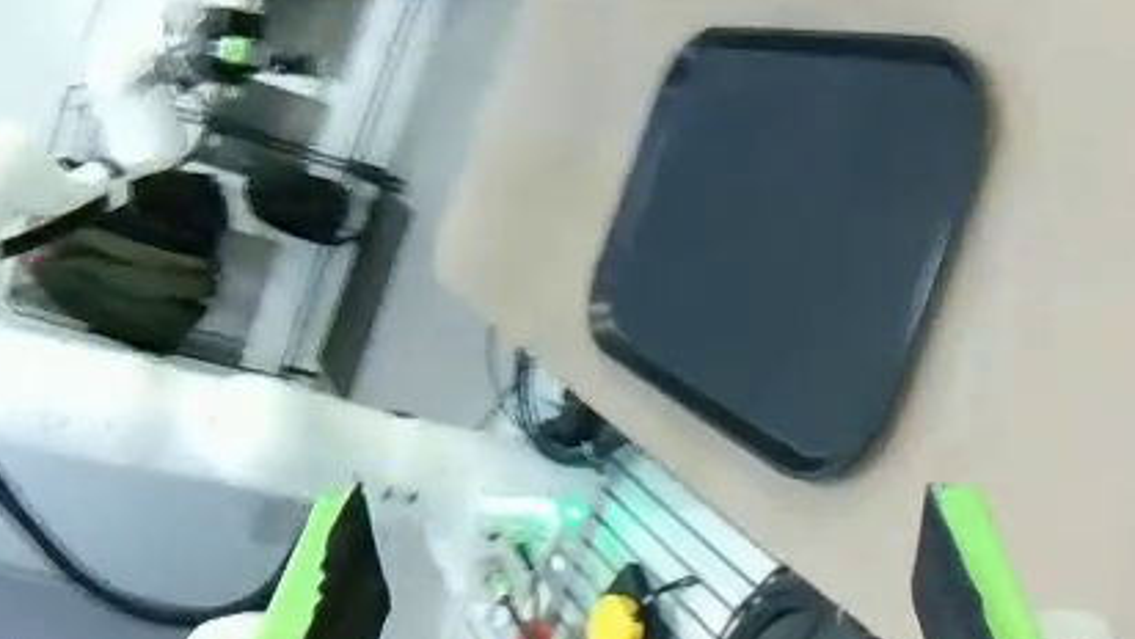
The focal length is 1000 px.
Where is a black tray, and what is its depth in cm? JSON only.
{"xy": [811, 163], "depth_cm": 62.8}
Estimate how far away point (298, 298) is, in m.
4.33
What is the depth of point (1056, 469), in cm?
42.0
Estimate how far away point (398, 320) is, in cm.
382.4
